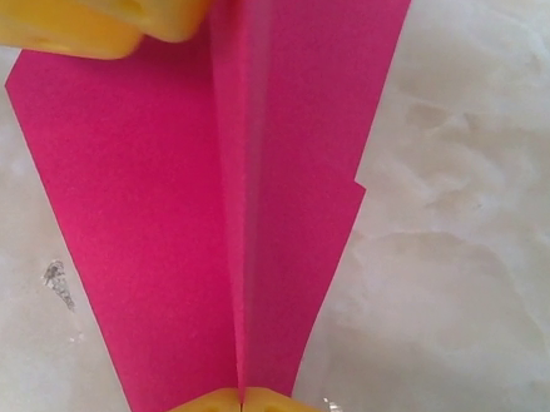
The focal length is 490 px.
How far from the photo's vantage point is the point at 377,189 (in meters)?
0.126

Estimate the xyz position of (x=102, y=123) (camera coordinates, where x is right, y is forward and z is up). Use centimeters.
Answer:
(-4.5, 12.7, 2.2)

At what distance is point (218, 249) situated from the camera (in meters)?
0.122

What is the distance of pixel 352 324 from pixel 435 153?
49 millimetres

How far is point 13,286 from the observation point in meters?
0.114

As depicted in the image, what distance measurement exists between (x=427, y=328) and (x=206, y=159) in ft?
0.224

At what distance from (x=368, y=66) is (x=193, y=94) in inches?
1.88

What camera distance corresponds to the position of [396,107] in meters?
0.133

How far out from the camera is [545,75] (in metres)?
0.139

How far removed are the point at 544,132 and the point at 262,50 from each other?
0.077 m

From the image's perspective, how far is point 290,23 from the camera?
0.450 feet

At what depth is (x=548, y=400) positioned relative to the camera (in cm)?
11.3

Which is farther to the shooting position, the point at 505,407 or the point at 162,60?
the point at 162,60

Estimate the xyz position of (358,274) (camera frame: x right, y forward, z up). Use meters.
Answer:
(0.020, 0.119, -0.017)

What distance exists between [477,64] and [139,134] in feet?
0.305

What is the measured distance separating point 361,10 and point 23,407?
13.3 centimetres

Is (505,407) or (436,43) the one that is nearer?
(505,407)

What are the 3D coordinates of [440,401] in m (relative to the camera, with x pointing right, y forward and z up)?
(0.037, 0.112, -0.044)

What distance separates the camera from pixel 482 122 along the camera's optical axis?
0.133 metres

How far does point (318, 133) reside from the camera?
13.0cm
